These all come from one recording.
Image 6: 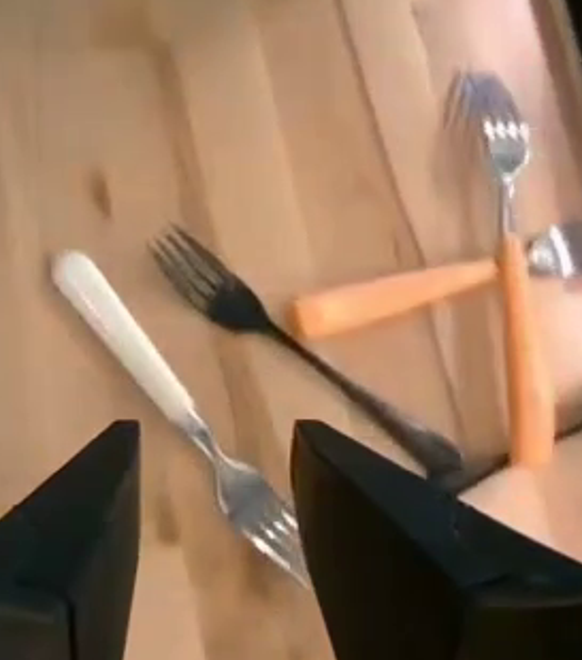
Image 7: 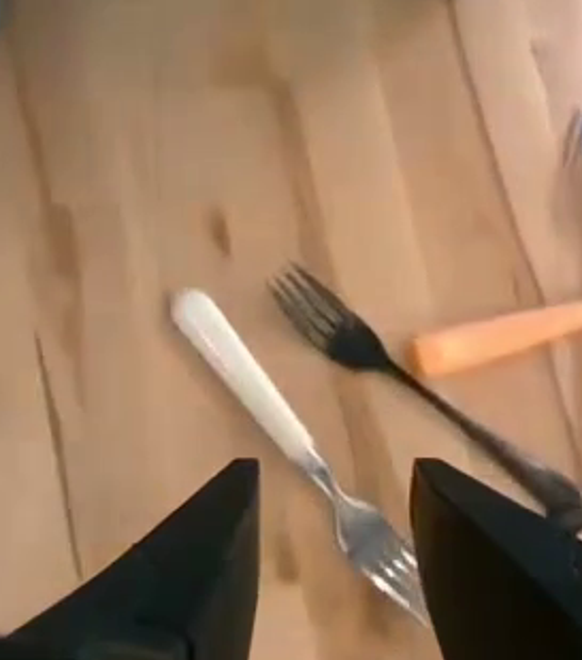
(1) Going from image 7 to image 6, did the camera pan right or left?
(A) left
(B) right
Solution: (B) right
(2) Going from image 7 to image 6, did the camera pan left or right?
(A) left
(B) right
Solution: (B) right
